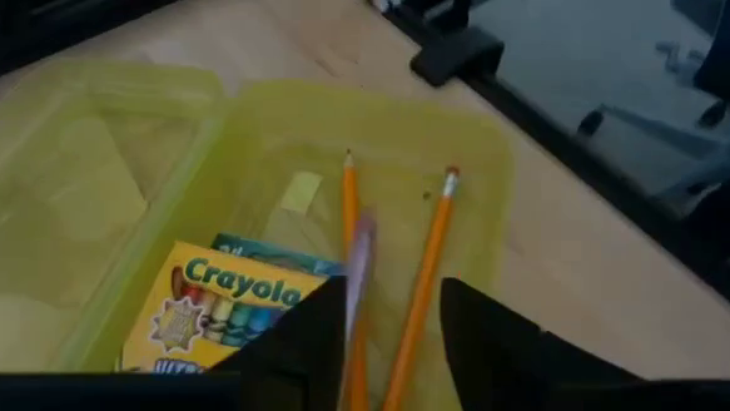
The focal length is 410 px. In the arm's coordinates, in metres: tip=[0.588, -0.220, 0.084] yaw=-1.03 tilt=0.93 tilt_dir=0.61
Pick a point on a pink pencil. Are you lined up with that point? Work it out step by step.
Pink pencil: pixel (359, 271)
Spot straight below the gripper: (403, 364)
Offset right in the image ≈ -0.018 m
Offset up in the image ≈ 0.039 m
Image right, in the arm's axes = (cos(yaw), sin(yaw)) = (cos(-1.03), sin(-1.03)) = (0.515, -0.857)
Image up, in the arm's axes = (-sin(yaw), cos(yaw)) = (0.857, 0.515)
Move = offset right × image right + offset up × image up = -0.018 × (0.515, -0.857) + 0.039 × (0.857, 0.515) = (0.024, 0.036) m
New position = tip + move = (0.588, -0.220) + (0.024, 0.036) = (0.612, -0.184) m
Distance to move = √(0.024² + 0.036²) = 0.043 m
Lined up (within 0.02 m)? 0.043 ≥ 0.02, so no
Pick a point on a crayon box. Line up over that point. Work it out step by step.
Crayon box: pixel (222, 307)
Spot straight below the gripper: (403, 364)
Offset right in the image ≈ -0.069 m
Offset up in the image ≈ 0.016 m
Image right, in the arm's axes = (cos(yaw), sin(yaw)) = (cos(-1.03), sin(-1.03)) = (0.515, -0.857)
Image up, in the arm's axes = (-sin(yaw), cos(yaw)) = (0.857, 0.515)
Move = offset right × image right + offset up × image up = -0.069 × (0.515, -0.857) + 0.016 × (0.857, 0.515) = (-0.022, 0.067) m
New position = tip + move = (0.588, -0.220) + (-0.022, 0.067) = (0.566, -0.153) m
Distance to move = √((-0.022)² + 0.067²) = 0.071 m
Lined up before the move (within 0.02 m)? 0.071 ≥ 0.02, so no
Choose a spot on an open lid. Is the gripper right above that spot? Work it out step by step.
Open lid: pixel (53, 188)
Spot straight below the gripper: (403, 364)
Offset right in the image ≈ -0.189 m
Offset up in the image ≈ 0.097 m
Image right, in the arm's axes = (cos(yaw), sin(yaw)) = (cos(-1.03), sin(-1.03)) = (0.515, -0.857)
Image up, in the arm's axes = (-sin(yaw), cos(yaw)) = (0.857, 0.515)
Move = offset right × image right + offset up × image up = -0.189 × (0.515, -0.857) + 0.097 × (0.857, 0.515) = (-0.014, 0.212) m
New position = tip + move = (0.588, -0.220) + (-0.014, 0.212) = (0.574, -0.008) m
Distance to move = √((-0.014)² + 0.212²) = 0.212 m
Lined up (within 0.02 m)? 0.212 ≥ 0.02, so no
